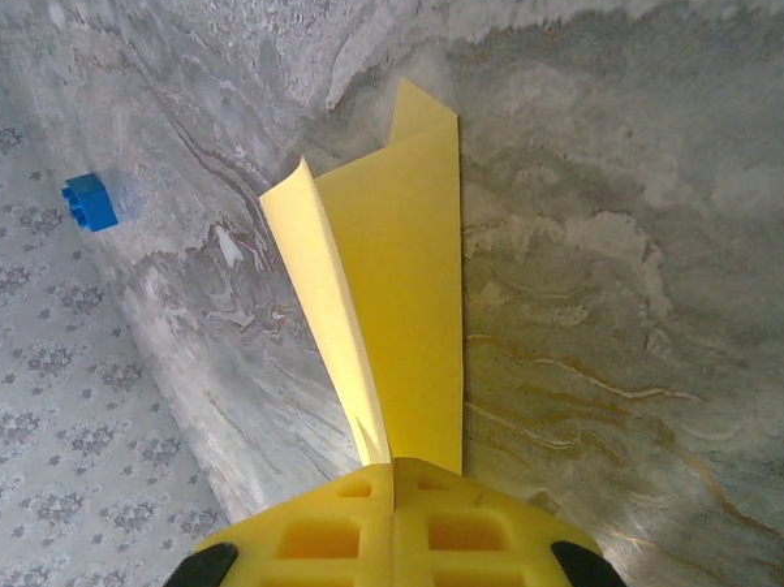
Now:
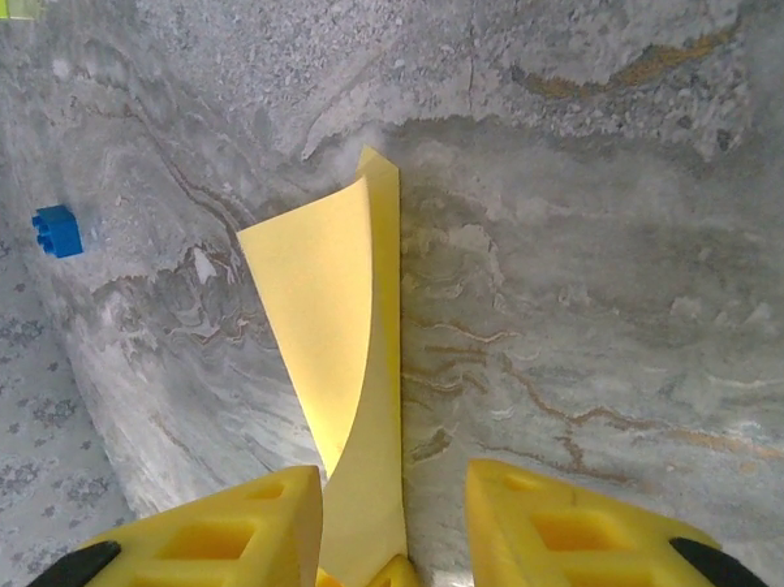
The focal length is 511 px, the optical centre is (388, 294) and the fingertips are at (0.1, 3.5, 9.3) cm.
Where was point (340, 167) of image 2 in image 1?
[381, 119]
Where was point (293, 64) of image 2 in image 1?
out of view
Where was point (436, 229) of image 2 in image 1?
[543, 218]
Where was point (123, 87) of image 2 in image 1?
[114, 30]
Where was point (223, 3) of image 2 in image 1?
out of view
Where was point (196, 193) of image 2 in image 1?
[207, 159]
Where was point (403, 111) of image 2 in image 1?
[482, 16]
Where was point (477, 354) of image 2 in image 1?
[610, 411]
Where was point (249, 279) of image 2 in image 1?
[279, 266]
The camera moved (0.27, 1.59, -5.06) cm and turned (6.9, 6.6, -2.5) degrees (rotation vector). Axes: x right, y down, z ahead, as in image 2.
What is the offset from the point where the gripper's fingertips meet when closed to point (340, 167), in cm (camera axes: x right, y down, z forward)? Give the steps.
In image 1: (381, 119)
Lens distortion: small
With the camera's turn undone = (381, 119) rotated by (-6.9, -6.6, 2.5) degrees = (329, 183)
Disparity in y = 183 - 167 = 16 px
Pixels from centre = 183 - 294 = -111 px
Depth = (focal length · move down - pixels from centre · move ahead) / disparity = (511 · 1.59 - (-111) · (-5.06)) / 16 = (812.49 - 561.66) / 16 = 250.83 / 16 = 15.7 cm
Right of the camera = (x - centre x) · depth / focal length = (340 - 388) · 15.7 / 511 = -1.5 cm
Down from the camera = (y - centre y) · depth / focal length = (167 - 294) · 15.7 / 511 = -3.9 cm
Offset = (right, down, depth) - fingertips = (-1.5, -3.9, 15.7) - (0.1, 3.5, 9.3) = (-1.6, -7.4, 6.4) cm
Between the fingers? no
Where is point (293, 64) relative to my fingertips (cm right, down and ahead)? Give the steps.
In image 1: out of view, so can't triangulate
Depth by eye ≈ 15.5 cm
Right of the camera = (x - centre x) · depth / focal length = (293 - 388) · 15.5 / 511 = -2.9 cm
Down from the camera = (y - centre y) · depth / focal length = (64 - 294) · 15.5 / 511 = -7.0 cm
Offset = (right, down, depth) - fingertips = (-2.9, -7.0, 15.5) - (0.1, 3.5, 9.3) = (-3.0, -10.5, 6.2) cm
Between the fingers? no
